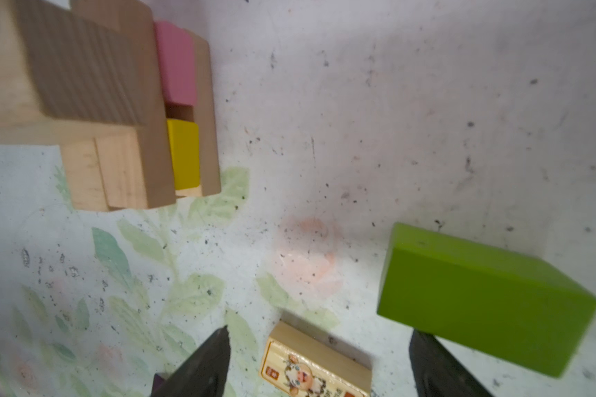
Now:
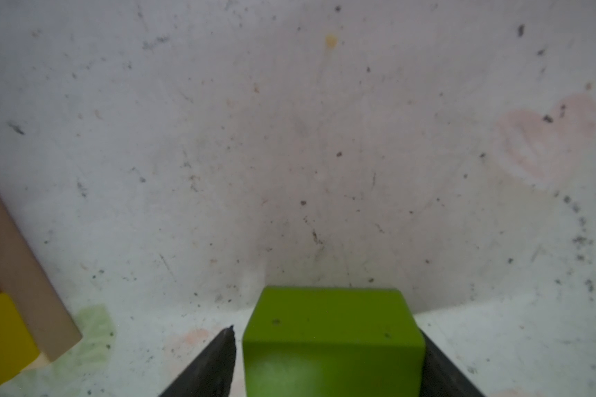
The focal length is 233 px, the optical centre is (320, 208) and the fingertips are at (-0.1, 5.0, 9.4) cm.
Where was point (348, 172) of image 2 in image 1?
[534, 103]
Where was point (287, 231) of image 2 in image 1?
[440, 150]
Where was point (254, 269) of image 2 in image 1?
[391, 178]
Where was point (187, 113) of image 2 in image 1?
[392, 8]
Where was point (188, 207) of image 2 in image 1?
[355, 100]
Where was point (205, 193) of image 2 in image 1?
[376, 89]
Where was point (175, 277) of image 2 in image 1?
[316, 163]
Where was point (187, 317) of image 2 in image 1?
[310, 204]
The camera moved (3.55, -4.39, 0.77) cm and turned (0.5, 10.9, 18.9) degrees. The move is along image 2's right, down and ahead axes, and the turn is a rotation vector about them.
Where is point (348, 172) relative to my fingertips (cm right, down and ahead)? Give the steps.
Match in image 1: (534, 103)
Lens distortion: small
Without the rotation = (534, 103) rotated by (-0.5, -10.9, -18.9) degrees = (427, 69)
Parallax in y = 69 - 172 = -103 px
Pixels from centre = 69 - 208 = -139 px
Depth = (focal length * move down - pixels from centre * move ahead) / parallax = (233 * (-4.39) - (-139) * 0.77) / (-103) = (-1022.87 - (-107.03)) / (-103) = -915.84 / (-103) = 8.9 cm
Right of the camera = (x - centre x) * depth / focal length = (348 - 320) * 8.9 / 233 = 1.1 cm
Down from the camera = (y - centre y) * depth / focal length = (172 - 208) * 8.9 / 233 = -1.4 cm
From the fingertips = (right, down, depth) - fingertips = (1.1, -1.4, 8.9) - (-0.1, 5.0, 9.4) = (1.2, -6.4, -0.5) cm
Is that point where the fingertips would close? no
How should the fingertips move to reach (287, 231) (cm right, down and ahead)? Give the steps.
Match in image 1: (440, 150)
Lens distortion: small
Without the rotation = (440, 150) rotated by (-0.5, -10.9, -18.9) degrees = (366, 130)
Parallax in y = 130 - 231 = -101 px
Pixels from centre = 130 - 208 = -78 px
Depth = (focal length * move down - pixels from centre * move ahead) / parallax = (233 * (-4.39) - (-78) * 0.77) / (-101) = (-1022.87 - (-60.06)) / (-101) = -962.81 / (-101) = 9.5 cm
Right of the camera = (x - centre x) * depth / focal length = (287 - 320) * 9.5 / 233 = -1.3 cm
Down from the camera = (y - centre y) * depth / focal length = (231 - 208) * 9.5 / 233 = 0.9 cm
From the fingertips = (right, down, depth) - fingertips = (-1.3, 0.9, 9.5) - (-0.1, 5.0, 9.4) = (-1.2, -4.1, 0.1) cm
Is that point where the fingertips would close? no
